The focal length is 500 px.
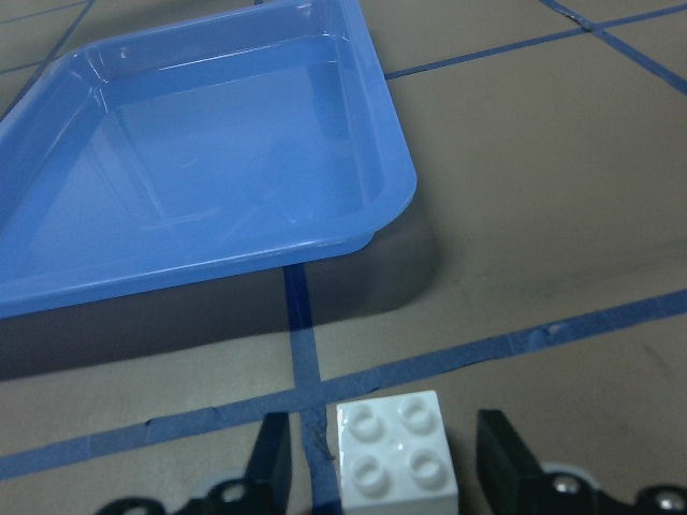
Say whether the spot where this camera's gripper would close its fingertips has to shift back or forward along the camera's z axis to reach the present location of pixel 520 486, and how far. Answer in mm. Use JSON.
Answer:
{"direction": "back", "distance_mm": 32}

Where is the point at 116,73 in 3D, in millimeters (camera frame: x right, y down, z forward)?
(-206, -166, 449)

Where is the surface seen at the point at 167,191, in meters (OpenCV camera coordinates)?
(-0.108, -0.040, 0.304)

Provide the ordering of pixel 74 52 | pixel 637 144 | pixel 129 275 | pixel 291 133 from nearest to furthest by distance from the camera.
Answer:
pixel 129 275
pixel 637 144
pixel 291 133
pixel 74 52

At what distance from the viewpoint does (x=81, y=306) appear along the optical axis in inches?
9.48

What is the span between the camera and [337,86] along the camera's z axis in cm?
36.6

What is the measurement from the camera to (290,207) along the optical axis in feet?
0.883

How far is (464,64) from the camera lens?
35.8 cm

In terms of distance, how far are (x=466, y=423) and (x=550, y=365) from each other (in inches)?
1.47

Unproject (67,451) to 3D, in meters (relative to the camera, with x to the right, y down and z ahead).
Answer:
(-0.104, 0.072, 0.185)

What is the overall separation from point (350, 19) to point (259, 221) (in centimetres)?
20.1

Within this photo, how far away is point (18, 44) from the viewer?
2.014 ft

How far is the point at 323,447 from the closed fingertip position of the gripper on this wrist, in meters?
0.022

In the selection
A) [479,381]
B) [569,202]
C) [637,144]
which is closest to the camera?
[479,381]

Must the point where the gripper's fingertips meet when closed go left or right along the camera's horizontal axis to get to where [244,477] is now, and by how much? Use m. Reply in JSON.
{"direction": "left", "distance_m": 0.036}

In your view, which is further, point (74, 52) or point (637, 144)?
point (74, 52)

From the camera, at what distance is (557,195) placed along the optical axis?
0.239 m

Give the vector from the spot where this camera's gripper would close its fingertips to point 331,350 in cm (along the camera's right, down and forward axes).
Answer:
(-1.8, -2.1, 3.7)

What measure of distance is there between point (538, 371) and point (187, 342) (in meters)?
0.140

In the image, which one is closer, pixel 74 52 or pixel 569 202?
pixel 569 202

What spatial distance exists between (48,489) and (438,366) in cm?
14.5

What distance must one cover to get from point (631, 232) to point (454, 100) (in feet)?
0.497

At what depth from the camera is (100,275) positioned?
205 mm

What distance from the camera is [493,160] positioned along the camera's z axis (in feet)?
0.884

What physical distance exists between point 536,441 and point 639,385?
41 millimetres

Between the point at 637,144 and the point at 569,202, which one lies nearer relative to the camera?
the point at 569,202

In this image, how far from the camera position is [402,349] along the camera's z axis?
192 millimetres
